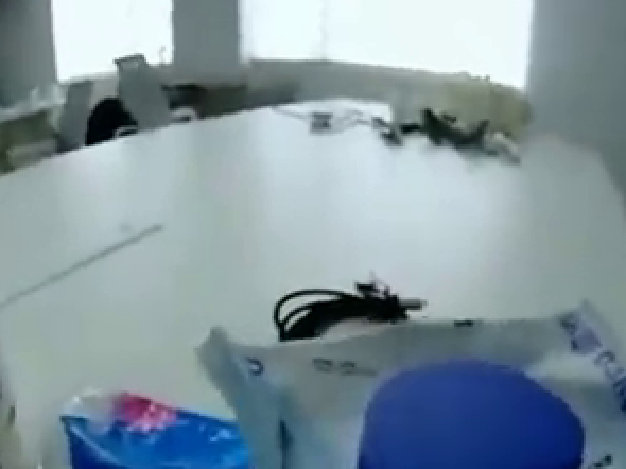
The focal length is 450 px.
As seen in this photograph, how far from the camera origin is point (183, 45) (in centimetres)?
301.1

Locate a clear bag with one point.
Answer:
(319, 410)

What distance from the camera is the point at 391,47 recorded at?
7.714ft

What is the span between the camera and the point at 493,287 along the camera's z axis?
413 mm

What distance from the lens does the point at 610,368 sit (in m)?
0.183

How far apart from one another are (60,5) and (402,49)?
3347 millimetres

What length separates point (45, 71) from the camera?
12.730 ft

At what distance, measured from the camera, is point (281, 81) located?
2735 mm

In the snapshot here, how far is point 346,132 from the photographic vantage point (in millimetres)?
1116

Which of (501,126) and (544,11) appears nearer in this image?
(501,126)

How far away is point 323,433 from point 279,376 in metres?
0.029

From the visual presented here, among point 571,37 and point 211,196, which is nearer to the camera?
point 211,196

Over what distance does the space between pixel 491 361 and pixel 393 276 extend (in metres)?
0.219

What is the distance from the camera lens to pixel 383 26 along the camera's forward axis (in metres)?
2.332

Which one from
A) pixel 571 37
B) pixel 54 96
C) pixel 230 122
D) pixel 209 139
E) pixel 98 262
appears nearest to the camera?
pixel 98 262

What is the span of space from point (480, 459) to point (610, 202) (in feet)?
2.918

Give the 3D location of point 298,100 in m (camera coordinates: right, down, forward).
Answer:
(-0.076, -0.836, 2.724)

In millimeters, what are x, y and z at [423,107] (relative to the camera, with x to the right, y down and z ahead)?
(366, -431, 1430)
